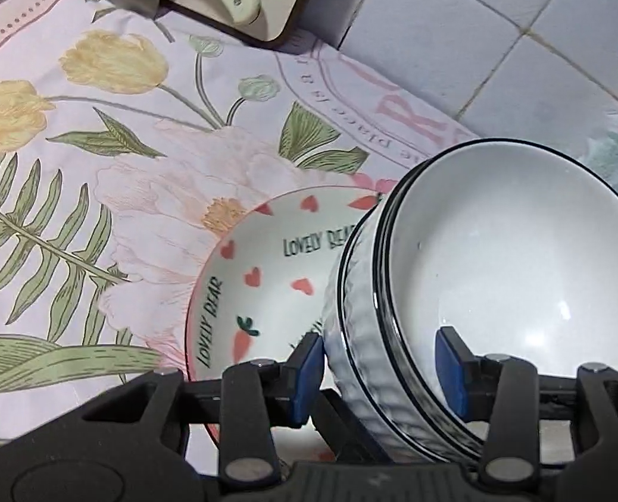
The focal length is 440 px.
**Distance, the heart plate at (x=267, y=280) to the spot at pixel (x=251, y=220)?
A. 0.015 meters
B. 0.074 meters
C. 0.034 meters
D. 0.007 meters**
C

**When you look at this picture and think about how far things are from the camera, which would you say is nearer, the spot at pixel (x=412, y=91) or the heart plate at (x=267, y=280)?
A. the spot at pixel (x=412, y=91)
B. the heart plate at (x=267, y=280)**
B

**Distance of the spot at pixel (x=50, y=190) relative to the spot at pixel (x=412, y=91)?
A. 0.547 meters
B. 0.364 meters**
B

**Depth reading at the spot at pixel (x=507, y=227)?
A. 0.164 meters
B. 0.289 meters
C. 0.511 meters
D. 0.904 meters**
A

**Measure the spot at pixel (x=20, y=412) to the spot at pixel (x=587, y=108), straight line.
A. 0.255 meters
B. 1.112 meters
C. 0.122 meters
D. 0.533 meters**
D

**What's the front-to-back distance from the spot at pixel (x=20, y=412) to the spot at pixel (x=50, y=190), relative to the camera?
A. 0.070 meters
B. 0.042 meters**
A

**Which is further into the scene, the spot at pixel (x=251, y=220) or the spot at pixel (x=587, y=108)?
A. the spot at pixel (x=251, y=220)
B. the spot at pixel (x=587, y=108)**
B

